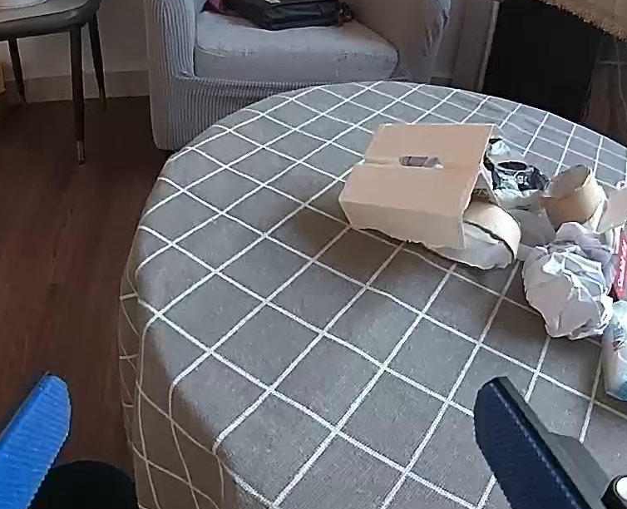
1. Tell me the distance between the open cardboard box at pixel (418,191) and the crumpled paper ball at pixel (568,283).
Around 9.0 centimetres
2. Looking at this photo, what's the depth of the grey armchair at pixel (289,17)?
Around 118.7 centimetres
3. Is the point at (208,226) less than 20 centimetres out from the lens? Reply YES or NO.
NO
4. Checking: how far is the crumpled paper ball at pixel (568,283) from my camera right now?
Around 23.0 centimetres
5. Which of these is closer to the viewer: the point at (409,384) or the brown tape roll at pixel (576,191)?
The point at (409,384)
6. From the camera, how far is the open cardboard box at pixel (418,191)?
Around 25.7 centimetres
7. what is distance of the point at (348,333) to the camera
Around 23.4 centimetres
